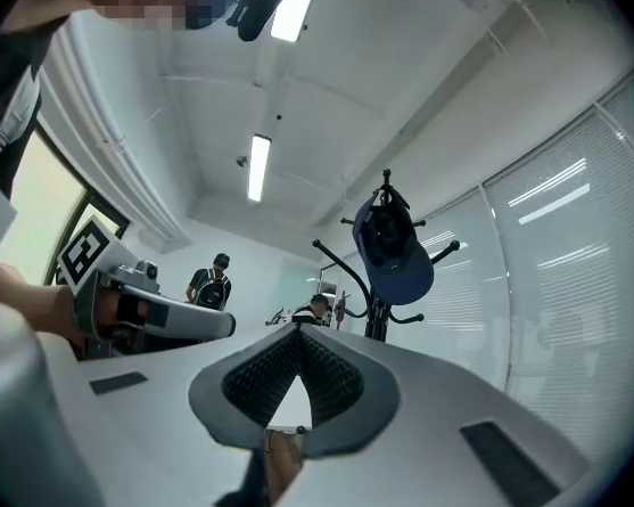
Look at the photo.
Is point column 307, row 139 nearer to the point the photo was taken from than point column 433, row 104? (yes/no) No.
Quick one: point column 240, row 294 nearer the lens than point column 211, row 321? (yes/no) No.
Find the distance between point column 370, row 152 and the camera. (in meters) 1.87
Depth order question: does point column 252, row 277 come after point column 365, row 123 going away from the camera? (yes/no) Yes.
